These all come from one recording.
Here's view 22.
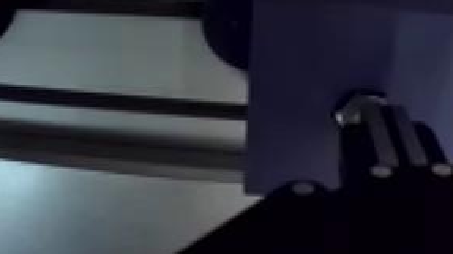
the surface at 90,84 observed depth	0.276 metres.
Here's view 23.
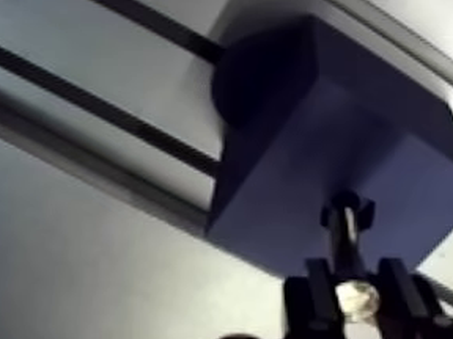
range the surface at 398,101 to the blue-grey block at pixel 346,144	0.033 metres.
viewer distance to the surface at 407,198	0.201 metres.
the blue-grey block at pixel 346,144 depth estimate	0.193 metres.
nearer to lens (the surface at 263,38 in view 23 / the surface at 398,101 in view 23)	The surface at 398,101 in view 23.
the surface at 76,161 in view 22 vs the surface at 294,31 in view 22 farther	The surface at 76,161 in view 22.
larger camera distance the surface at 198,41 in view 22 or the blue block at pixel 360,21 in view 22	The surface at 198,41 in view 22.
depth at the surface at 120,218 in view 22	0.309 metres.
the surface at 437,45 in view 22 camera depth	0.173 metres.
